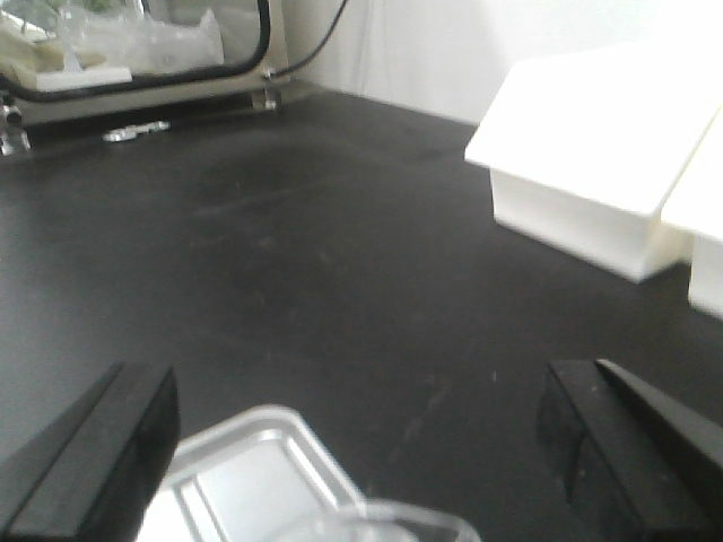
Query: What's the distance from my viewpoint to the spot at pixel <450, 112>, in mm?
Result: Roughly 768 mm.
Query: What is the depth value of the spot at pixel <520, 110>, in mm?
Result: 413 mm.
Query: distance from camera to the spot at pixel <482, 34>, in mm?
Result: I'd say 682 mm.
Query: which is nearer, the spot at pixel <708, 418> or the spot at pixel <625, 232>
Result: The closer one is the spot at pixel <708, 418>.
Query: Could you estimate how far the spot at pixel <72, 41> is from the camera, in mm?
Result: I'd estimate 816 mm.
Query: How far is the spot at pixel <482, 34> located from the spot at pixel <520, 110>, in mm?
Result: I'd say 316 mm.
Query: I'd like the distance from the camera to the spot at pixel <124, 212>. Give it in mm.
Result: It's roughly 538 mm from the lens.
